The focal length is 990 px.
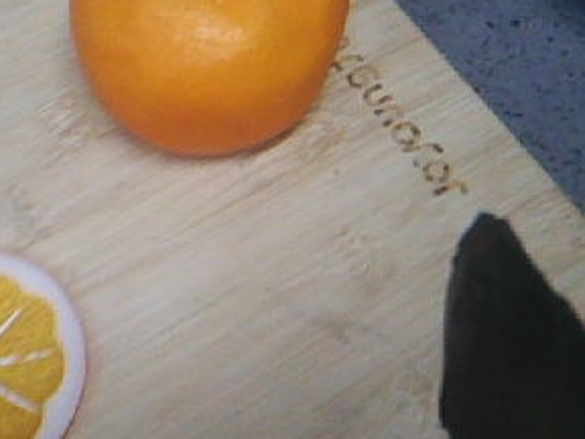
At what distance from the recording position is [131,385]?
0.823 ft

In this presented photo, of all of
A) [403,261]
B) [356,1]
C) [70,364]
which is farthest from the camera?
[356,1]

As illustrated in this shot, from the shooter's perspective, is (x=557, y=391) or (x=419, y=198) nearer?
(x=557, y=391)

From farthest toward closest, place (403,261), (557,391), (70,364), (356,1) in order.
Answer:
(356,1) > (403,261) > (70,364) > (557,391)

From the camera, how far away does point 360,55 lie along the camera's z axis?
0.985 ft

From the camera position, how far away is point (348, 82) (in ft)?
0.971

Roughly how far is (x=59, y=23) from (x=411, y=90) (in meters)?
0.108

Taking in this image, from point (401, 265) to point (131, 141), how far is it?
8.2cm

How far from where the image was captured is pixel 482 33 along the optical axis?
31.9 centimetres

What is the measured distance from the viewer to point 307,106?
0.268 meters

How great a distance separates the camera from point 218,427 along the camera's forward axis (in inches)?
9.78

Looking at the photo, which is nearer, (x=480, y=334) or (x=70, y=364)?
(x=480, y=334)

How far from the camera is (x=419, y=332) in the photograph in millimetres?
263

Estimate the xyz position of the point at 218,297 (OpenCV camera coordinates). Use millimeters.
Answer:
(-19, 20, 263)

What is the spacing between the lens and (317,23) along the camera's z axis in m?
0.249

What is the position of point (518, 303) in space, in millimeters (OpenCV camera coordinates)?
(22, 8, 103)

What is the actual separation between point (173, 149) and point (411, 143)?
2.69 inches

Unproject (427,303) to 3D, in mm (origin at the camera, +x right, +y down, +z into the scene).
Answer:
(34, 21, 266)

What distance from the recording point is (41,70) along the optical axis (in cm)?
29.0

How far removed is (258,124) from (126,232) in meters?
0.047

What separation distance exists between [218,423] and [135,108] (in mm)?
81

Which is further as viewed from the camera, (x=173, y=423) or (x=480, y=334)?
(x=173, y=423)
